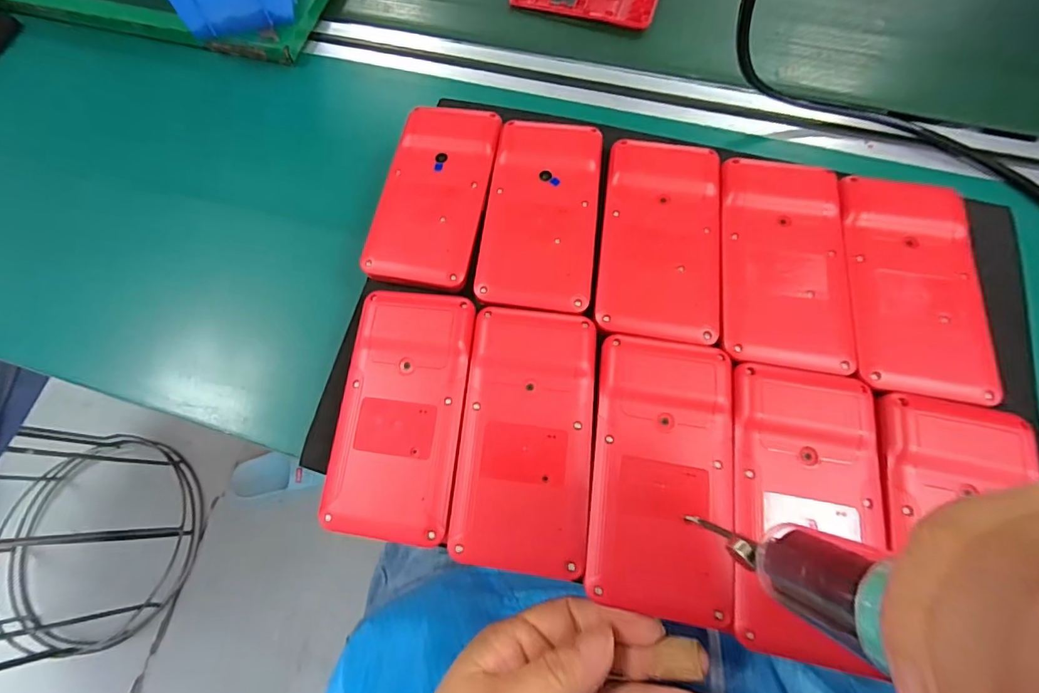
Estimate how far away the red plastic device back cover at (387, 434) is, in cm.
24.9
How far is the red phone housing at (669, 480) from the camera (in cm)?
22.7
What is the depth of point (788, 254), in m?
0.256
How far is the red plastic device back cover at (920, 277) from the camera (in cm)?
24.9
